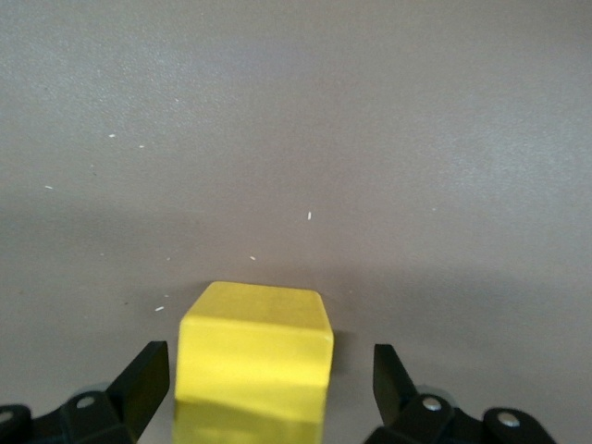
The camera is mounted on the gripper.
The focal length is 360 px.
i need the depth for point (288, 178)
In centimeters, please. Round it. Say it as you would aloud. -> Sixteen centimetres
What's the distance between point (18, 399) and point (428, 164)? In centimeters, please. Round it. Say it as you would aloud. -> Twenty-one centimetres
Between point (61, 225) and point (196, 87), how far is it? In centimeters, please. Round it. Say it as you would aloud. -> Eight centimetres
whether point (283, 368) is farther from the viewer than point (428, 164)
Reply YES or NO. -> NO
